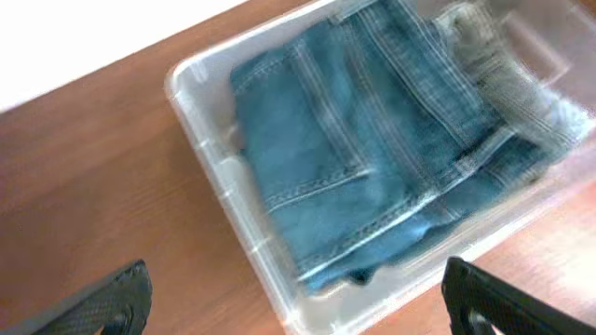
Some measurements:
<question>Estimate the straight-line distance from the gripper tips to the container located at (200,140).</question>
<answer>20.1 cm</answer>
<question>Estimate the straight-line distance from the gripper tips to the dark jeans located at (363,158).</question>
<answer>17.9 cm</answer>
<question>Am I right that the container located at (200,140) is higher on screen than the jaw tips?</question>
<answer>yes</answer>
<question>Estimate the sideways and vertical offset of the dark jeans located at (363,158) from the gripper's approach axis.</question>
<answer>5.5 cm to the right, 3.5 cm down</answer>
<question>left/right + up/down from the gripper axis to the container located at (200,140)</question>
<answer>8.7 cm to the left, 2.3 cm down</answer>
